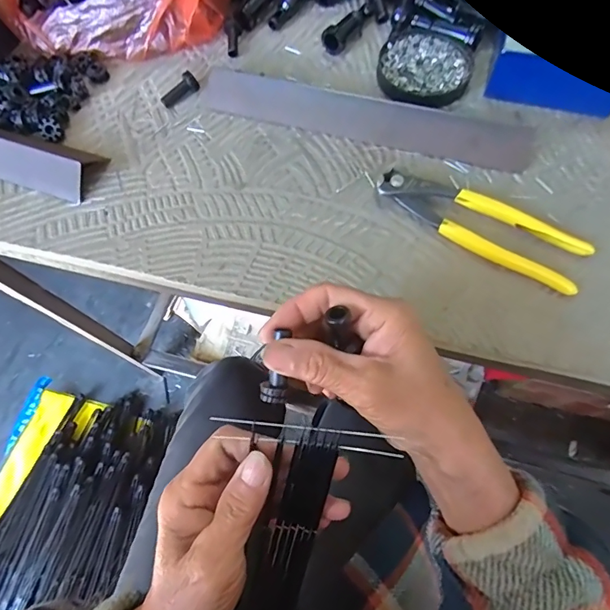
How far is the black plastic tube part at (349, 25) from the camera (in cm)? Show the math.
Edge pixels: (323, 46), (371, 13)
True size across the line of sight ≈ 5.6 cm
Size in pixels = sqrt((371 - 323)^2 + (46 - 13)^2) = 58 px
Focal length ≈ 430 px
Distance = focal length * true size / size in pixels = 430 * 5.6 / 58 = 41.5 cm
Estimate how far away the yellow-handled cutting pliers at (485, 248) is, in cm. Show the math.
Edge pixels: (378, 191), (573, 283)
True size across the line of sight ≈ 16.8 cm
Size in pixels = sqrt((573 - 378)^2 + (283 - 191)^2) = 216 px
Distance = focal length * true size / size in pixels = 430 * 16.8 / 216 = 33.4 cm
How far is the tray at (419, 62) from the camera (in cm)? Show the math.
Edge pixels: (376, 67), (473, 67)
True size across the line of sight ≈ 9.0 cm
Size in pixels = 473 - 376 = 97 px
Distance = focal length * true size / size in pixels = 430 * 9.0 / 97 = 39.9 cm
